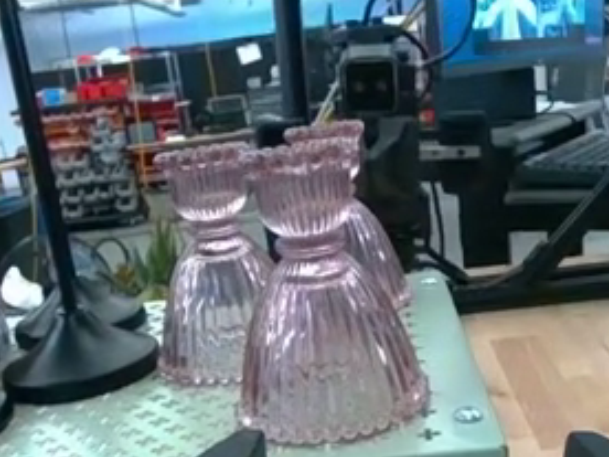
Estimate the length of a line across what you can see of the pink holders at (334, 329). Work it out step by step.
True size ~ 10.5 cm
Opposite edges: (334, 144), (334, 442)
Size in the image = 442 - 144 = 298 px
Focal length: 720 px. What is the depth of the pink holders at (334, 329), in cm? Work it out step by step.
Distance = focal length * true size / size in the image = 720 * 10.5 / 298 = 25.4 cm
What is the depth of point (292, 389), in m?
0.245
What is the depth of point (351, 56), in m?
0.504
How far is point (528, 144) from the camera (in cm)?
106.1
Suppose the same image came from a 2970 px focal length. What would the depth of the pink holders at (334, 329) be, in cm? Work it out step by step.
Distance = focal length * true size / size in the image = 2970 * 10.5 / 298 = 104.6 cm
